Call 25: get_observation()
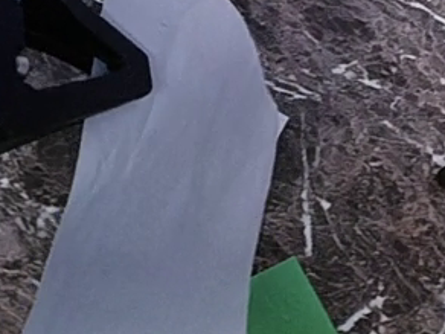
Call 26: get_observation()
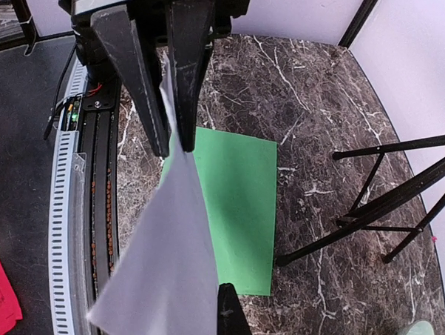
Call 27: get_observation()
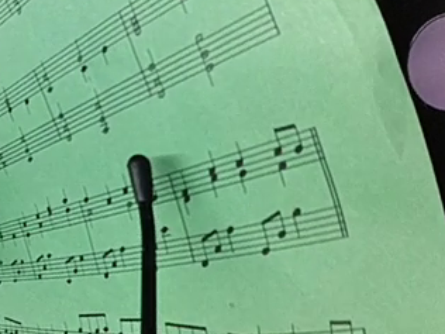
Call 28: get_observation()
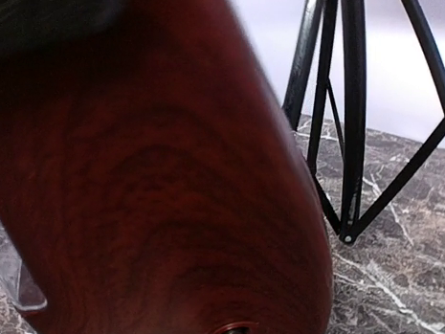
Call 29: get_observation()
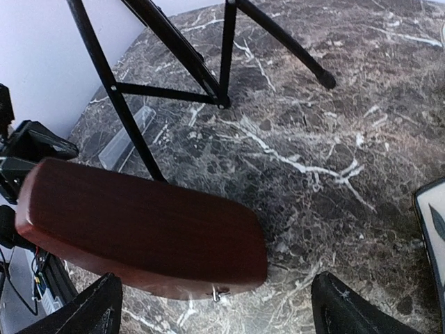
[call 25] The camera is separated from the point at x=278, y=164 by 38 centimeters.
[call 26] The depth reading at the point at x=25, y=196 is 37 centimeters.
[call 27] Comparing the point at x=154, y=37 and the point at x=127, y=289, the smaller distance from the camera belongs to the point at x=154, y=37.
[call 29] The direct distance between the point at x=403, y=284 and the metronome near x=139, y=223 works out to 22 centimeters.
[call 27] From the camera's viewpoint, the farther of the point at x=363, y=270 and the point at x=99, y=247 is the point at x=99, y=247.
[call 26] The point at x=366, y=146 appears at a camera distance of 55 centimeters.
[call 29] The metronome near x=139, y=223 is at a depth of 13 centimeters.
